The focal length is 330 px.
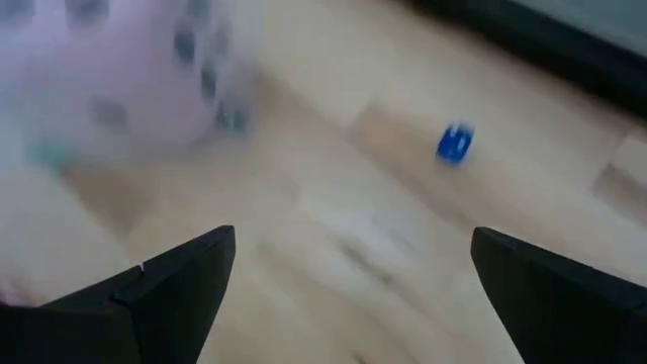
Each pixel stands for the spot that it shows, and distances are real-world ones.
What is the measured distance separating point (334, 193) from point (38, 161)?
18.8 centimetres

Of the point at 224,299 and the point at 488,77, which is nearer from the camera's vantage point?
the point at 224,299

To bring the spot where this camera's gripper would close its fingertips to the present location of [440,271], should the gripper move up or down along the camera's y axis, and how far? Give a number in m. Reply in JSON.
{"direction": "down", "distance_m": 0.024}

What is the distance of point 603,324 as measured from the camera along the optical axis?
6.2cm

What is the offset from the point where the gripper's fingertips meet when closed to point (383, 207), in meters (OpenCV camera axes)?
(0.021, -0.006, 0.061)

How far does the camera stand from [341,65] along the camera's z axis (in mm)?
203

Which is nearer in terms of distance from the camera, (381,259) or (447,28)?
(381,259)

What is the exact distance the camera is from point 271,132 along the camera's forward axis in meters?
0.193

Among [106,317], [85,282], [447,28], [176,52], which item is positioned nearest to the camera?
[106,317]

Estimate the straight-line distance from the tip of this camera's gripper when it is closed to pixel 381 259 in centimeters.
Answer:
5.9

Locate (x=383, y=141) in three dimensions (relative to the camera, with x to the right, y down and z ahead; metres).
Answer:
(0.033, -0.023, 0.183)

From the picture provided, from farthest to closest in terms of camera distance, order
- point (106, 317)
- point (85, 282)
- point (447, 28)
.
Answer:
point (447, 28), point (85, 282), point (106, 317)

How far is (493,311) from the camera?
0.149m

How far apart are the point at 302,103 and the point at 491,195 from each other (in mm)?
116

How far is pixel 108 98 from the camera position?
148 mm

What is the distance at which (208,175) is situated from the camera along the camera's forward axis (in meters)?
0.188

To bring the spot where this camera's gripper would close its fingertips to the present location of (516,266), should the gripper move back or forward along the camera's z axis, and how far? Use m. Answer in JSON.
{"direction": "back", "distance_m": 0.024}

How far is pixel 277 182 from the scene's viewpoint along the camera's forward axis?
18.2cm

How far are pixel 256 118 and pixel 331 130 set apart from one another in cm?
4.6

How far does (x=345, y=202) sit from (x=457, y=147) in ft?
0.208

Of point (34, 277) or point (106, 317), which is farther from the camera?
point (34, 277)

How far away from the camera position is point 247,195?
0.595ft

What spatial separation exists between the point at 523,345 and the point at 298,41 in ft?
0.649

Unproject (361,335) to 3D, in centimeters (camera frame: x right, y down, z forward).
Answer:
(1.8, 7.0, 15.2)

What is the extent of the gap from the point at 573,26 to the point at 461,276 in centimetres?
14.4

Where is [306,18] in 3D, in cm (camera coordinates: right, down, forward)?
(-1.1, -11.0, 21.9)

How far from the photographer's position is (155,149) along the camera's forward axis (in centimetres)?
19.7
